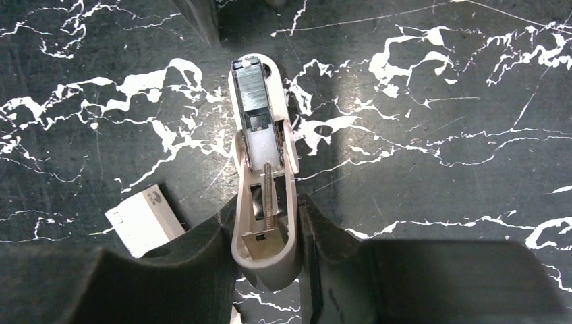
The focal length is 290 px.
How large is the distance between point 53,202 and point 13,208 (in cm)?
3.0

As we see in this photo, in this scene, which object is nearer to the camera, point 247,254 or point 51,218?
point 247,254

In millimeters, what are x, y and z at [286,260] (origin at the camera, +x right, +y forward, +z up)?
(0, 88, -29)

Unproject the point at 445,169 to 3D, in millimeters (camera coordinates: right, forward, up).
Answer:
(88, 161, -2)

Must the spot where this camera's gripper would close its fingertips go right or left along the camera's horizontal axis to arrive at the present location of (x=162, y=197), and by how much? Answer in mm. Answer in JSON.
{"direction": "left", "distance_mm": 66}

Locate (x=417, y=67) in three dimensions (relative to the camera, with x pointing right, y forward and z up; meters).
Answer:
(0.069, 0.153, 0.051)

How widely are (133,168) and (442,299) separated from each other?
0.606 feet

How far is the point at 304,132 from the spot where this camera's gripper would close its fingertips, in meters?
0.043

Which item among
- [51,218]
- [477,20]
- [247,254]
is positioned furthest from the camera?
[51,218]

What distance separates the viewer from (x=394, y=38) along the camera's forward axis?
0.497 feet

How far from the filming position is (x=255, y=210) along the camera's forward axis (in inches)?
4.40

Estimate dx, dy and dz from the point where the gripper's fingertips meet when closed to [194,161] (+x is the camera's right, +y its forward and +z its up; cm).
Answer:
(-4.7, 2.4, 2.0)

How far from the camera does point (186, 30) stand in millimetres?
160

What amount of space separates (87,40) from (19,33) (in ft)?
0.136

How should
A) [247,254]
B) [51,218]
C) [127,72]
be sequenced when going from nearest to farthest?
[247,254] < [127,72] < [51,218]

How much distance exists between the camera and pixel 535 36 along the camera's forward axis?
14.5cm

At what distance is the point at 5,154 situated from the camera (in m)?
0.185

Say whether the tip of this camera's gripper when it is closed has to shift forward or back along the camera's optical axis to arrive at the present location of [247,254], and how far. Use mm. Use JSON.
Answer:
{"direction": "back", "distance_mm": 55}

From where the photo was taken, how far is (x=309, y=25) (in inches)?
6.07

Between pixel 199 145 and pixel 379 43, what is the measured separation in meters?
0.114

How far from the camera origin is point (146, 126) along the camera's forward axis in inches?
6.79

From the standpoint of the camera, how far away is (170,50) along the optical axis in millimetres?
163

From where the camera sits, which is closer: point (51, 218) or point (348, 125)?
point (348, 125)

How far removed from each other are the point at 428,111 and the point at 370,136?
0.033 meters

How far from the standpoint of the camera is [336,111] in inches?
6.33

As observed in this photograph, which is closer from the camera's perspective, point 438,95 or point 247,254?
point 247,254

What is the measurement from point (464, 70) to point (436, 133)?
0.115ft
